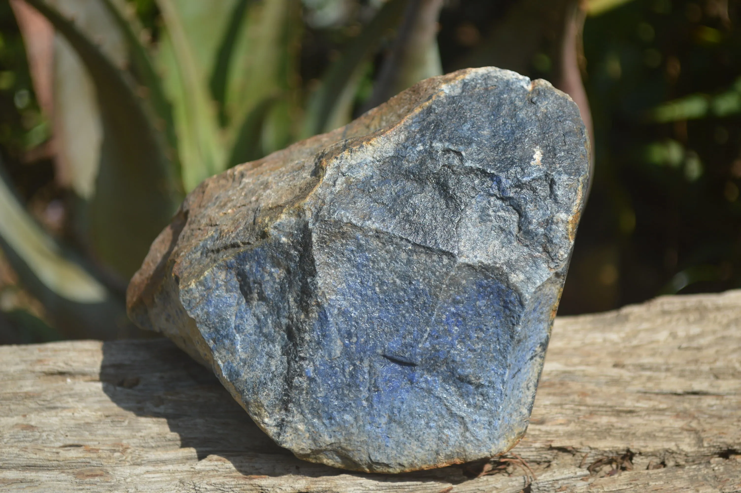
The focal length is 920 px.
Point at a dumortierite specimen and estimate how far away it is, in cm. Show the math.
Location: (383, 275)
Endpoints: (212, 368), (587, 156)
Size in the image = sqrt((587 - 212)^2 + (368 - 156)^2) = 431 px
True size: about 12.0 cm
Distance = focal length * true size / size in the image = 920 * 12.0 / 431 = 25.6 cm
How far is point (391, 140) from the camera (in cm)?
26.8
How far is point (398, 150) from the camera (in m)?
0.266
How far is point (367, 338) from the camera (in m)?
0.256
